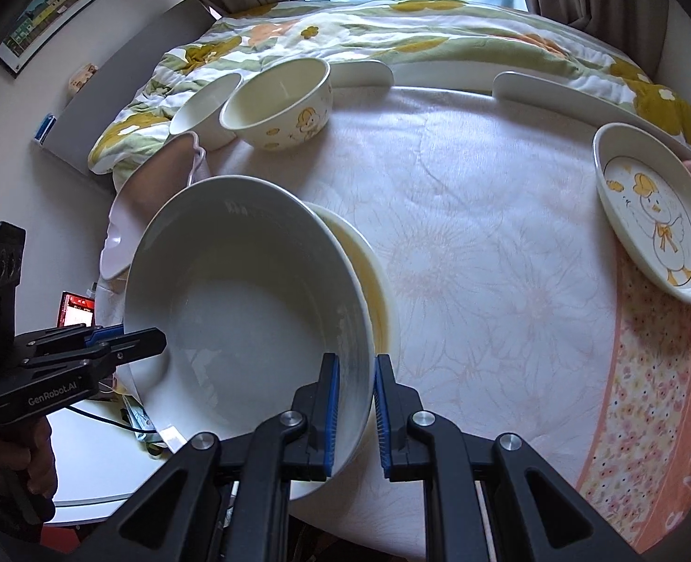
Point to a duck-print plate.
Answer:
(655,215)

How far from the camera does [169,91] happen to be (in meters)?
0.759

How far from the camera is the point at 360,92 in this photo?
10.02 inches

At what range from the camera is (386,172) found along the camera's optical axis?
0.217m

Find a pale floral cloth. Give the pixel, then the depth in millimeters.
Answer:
[483,262], 173 millimeters

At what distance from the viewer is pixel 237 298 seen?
148mm

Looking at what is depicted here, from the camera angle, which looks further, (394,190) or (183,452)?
(394,190)

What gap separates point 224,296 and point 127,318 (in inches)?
3.28

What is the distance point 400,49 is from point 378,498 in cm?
70.7

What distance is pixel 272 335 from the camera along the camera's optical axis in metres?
0.139

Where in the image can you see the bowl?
(241, 294)

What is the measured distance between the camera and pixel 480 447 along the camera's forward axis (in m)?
0.064

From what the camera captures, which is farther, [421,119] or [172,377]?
[421,119]

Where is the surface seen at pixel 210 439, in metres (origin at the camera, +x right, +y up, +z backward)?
(-0.038, -0.043, -0.064)

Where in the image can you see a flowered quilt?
(399,23)

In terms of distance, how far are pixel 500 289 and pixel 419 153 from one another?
0.419 feet

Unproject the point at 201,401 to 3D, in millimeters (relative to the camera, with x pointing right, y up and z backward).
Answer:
(-87, -71, -144)

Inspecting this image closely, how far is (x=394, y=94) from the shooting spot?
0.240 metres

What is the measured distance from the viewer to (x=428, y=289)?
0.583 ft

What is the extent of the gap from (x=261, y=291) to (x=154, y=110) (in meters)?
1.069
